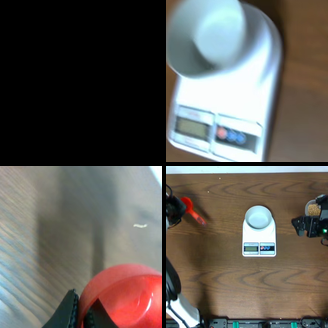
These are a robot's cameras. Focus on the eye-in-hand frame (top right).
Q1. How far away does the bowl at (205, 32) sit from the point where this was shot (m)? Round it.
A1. 0.36 meters

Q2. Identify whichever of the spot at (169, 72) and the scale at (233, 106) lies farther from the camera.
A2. The spot at (169, 72)

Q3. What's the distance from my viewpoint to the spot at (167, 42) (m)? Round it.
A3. 0.33 meters

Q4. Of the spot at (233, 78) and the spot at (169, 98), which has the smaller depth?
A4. The spot at (233, 78)

